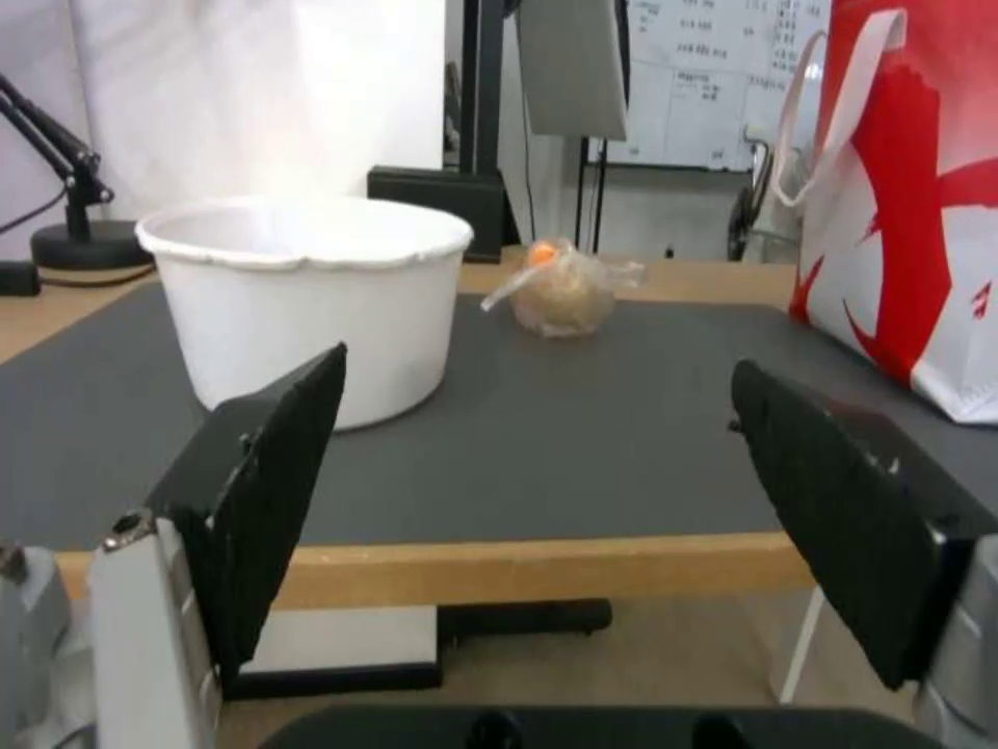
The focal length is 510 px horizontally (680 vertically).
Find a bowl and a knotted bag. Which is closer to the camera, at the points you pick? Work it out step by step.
Bowl: at (307, 301), depth ≈ 28.5 cm
Knotted bag: at (561, 288), depth ≈ 47.6 cm
Compare the depths: 28.5 < 47.6
Answer: bowl
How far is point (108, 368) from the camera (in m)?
0.382
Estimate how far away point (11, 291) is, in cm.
50.7
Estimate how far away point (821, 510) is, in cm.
9.2
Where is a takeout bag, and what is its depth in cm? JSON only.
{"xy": [905, 198], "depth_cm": 41.9}
